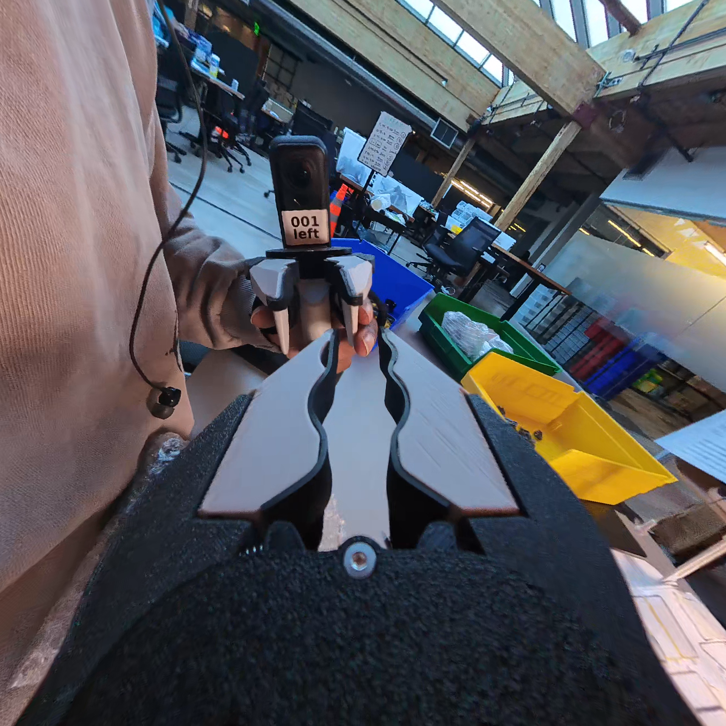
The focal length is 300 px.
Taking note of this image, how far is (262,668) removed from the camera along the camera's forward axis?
1.59 inches

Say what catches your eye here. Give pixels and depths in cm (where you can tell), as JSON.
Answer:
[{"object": "blue bin", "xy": [389, 279], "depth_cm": 75.0}, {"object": "green bin", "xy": [491, 334]}]

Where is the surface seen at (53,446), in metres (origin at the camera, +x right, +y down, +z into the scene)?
(-0.131, 0.035, 0.129)

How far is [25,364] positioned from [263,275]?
104mm

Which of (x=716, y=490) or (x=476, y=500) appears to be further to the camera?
(x=716, y=490)

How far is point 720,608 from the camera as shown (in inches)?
68.06

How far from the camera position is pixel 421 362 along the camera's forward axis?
0.11 m

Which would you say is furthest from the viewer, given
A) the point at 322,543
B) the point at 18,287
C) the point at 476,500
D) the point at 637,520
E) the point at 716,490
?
the point at 637,520

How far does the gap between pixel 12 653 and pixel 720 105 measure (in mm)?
6414

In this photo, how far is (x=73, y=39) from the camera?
124mm

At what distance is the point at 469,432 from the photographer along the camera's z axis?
0.267 feet

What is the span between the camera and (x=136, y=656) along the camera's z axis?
4.1 cm

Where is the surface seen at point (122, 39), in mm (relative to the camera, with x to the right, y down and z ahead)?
(-140, -188, 177)

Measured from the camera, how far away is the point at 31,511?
11.8 cm

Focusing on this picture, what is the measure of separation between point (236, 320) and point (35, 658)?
25.8cm

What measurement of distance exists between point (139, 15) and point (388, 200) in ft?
8.68

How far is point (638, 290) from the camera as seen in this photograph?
13.615 ft

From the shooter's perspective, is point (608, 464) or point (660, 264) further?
point (660, 264)
